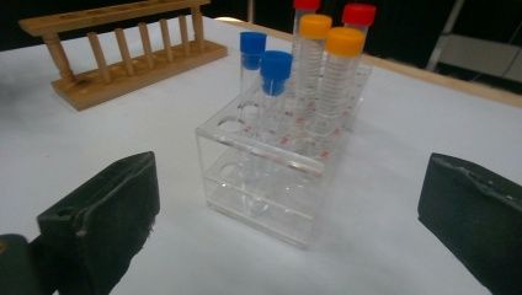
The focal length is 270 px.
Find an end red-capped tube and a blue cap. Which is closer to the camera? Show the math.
End red-capped tube: pixel (360, 12), depth ≈ 17.8 cm
Blue cap: pixel (276, 59), depth ≈ 12.8 cm
Depths: 12.8 < 17.8
Closer to the camera: blue cap
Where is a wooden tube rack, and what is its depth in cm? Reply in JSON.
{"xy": [88, 89], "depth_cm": 31.4}
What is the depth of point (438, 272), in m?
0.169
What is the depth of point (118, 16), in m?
0.321
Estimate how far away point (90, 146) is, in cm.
25.6
